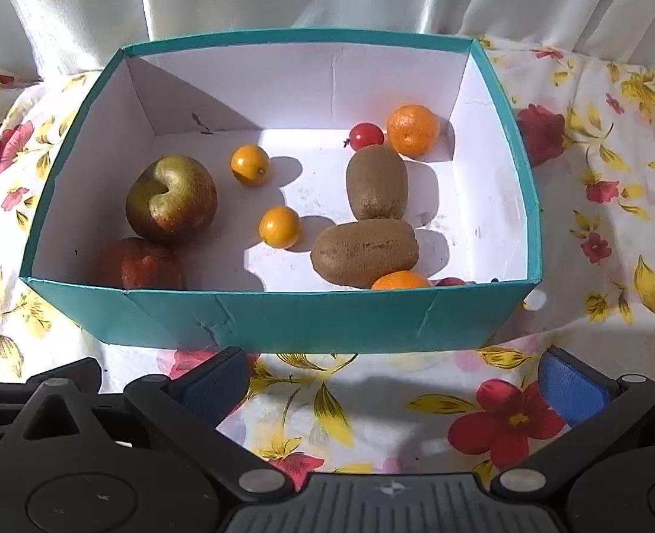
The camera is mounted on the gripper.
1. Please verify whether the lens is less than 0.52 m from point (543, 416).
yes
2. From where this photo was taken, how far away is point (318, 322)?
0.239 m
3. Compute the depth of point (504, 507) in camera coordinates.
0.050 m
